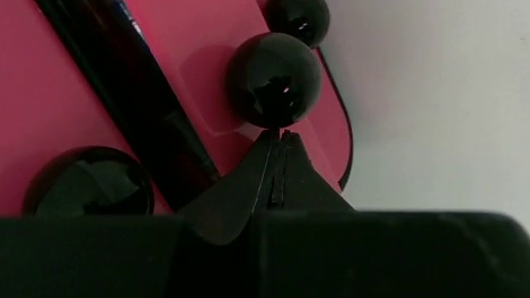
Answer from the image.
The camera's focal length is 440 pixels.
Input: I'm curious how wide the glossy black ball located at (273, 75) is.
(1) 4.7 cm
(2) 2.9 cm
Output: (2) 2.9 cm
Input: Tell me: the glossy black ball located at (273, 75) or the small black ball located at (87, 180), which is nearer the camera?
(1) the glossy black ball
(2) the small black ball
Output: (2) the small black ball
